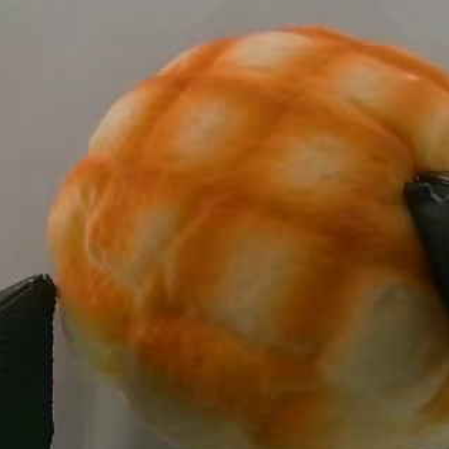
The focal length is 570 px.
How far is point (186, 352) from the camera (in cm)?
7.7
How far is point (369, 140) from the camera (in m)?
0.083
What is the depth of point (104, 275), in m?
0.087
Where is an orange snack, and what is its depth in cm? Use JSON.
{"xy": [295, 257], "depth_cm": 7.5}
